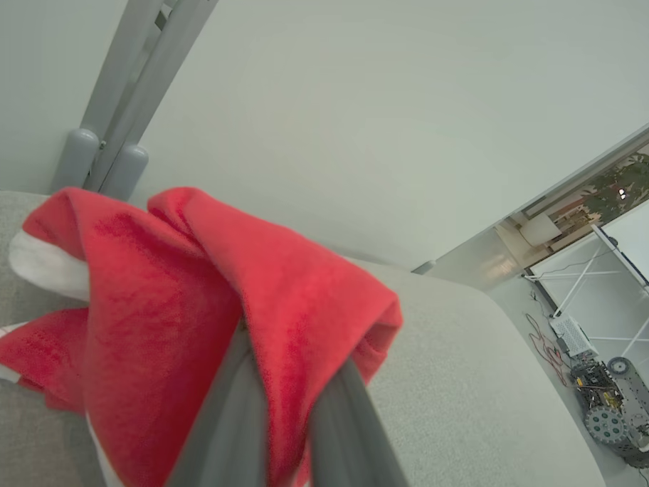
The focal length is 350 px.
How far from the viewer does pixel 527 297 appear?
3.282m

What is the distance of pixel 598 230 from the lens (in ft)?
10.594

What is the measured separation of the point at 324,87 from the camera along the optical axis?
0.502 meters

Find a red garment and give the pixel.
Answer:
(160,290)

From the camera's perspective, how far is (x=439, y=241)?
1024mm

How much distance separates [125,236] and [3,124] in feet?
1.495

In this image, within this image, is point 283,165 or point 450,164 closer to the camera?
point 283,165

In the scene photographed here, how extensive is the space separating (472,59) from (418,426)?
0.510 m

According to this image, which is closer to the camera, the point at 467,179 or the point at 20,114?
the point at 20,114

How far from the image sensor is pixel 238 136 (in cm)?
52.4

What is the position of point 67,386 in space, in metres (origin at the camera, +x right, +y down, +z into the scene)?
(-0.128, 0.072, 0.156)

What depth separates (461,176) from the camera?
79.4 cm

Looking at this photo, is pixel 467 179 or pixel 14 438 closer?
pixel 14 438

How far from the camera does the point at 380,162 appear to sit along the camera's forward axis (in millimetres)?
673

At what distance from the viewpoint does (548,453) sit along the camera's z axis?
1.767 ft

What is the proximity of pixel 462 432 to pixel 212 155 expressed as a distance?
49.4 cm

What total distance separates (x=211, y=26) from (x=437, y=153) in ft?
1.554

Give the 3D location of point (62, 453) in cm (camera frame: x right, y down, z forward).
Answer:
(-12.3, 10.0, 14.5)
